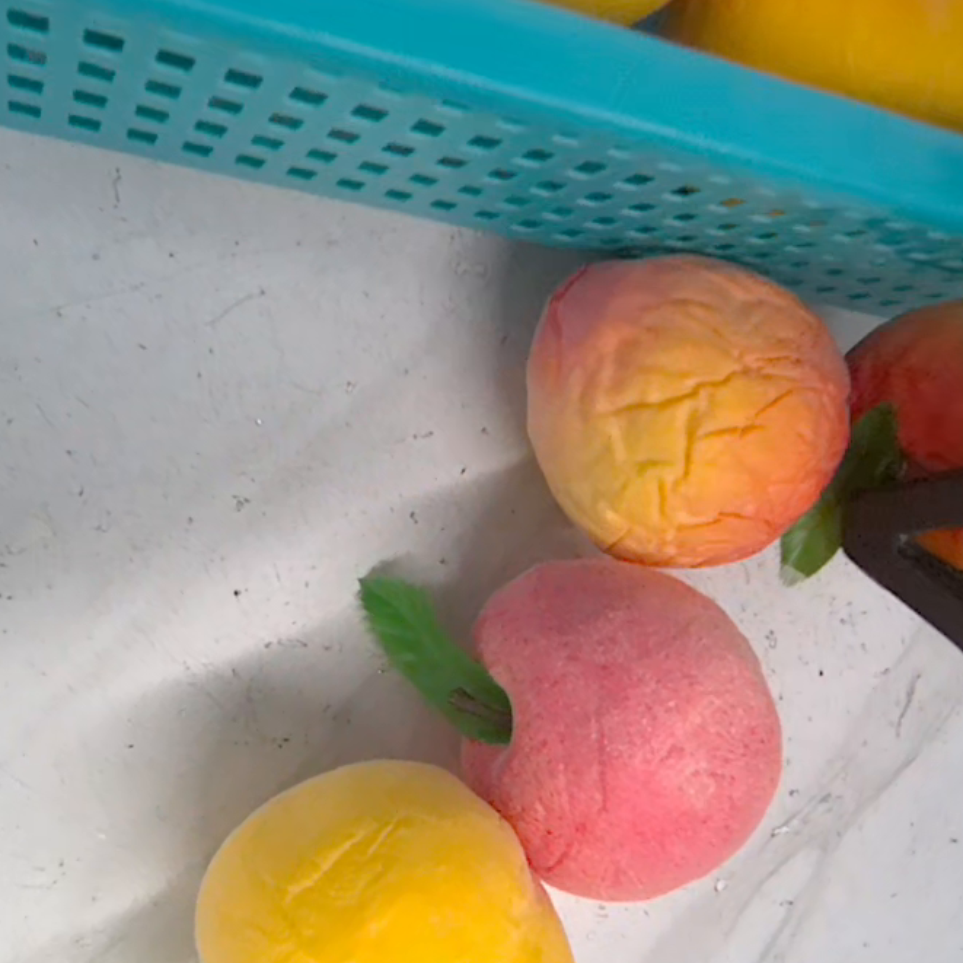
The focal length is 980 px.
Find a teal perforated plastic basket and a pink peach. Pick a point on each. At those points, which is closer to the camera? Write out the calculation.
Teal perforated plastic basket: at (61, 2), depth: about 11.9 cm
Pink peach: at (634, 772), depth: about 19.6 cm
Depths: 11.9 < 19.6
Answer: teal perforated plastic basket
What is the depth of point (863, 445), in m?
0.22
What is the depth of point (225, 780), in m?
0.23
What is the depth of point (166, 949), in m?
0.23
